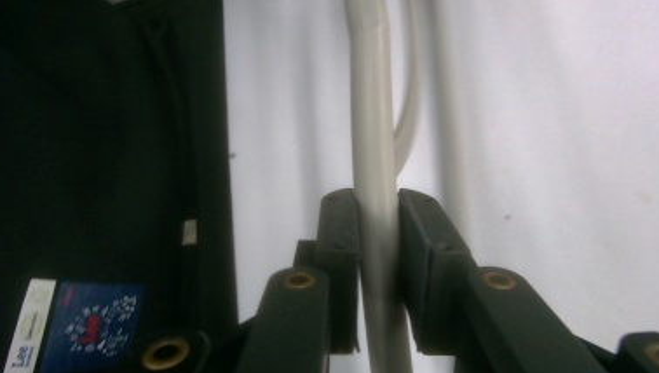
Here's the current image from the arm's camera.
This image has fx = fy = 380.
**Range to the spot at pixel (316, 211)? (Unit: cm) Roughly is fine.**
19

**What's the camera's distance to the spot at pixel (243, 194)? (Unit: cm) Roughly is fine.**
20

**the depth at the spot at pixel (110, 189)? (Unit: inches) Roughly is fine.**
10

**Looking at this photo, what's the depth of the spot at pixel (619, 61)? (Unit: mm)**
190

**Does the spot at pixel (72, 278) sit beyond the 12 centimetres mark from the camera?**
Yes.

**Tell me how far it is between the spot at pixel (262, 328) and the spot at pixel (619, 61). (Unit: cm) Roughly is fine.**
22

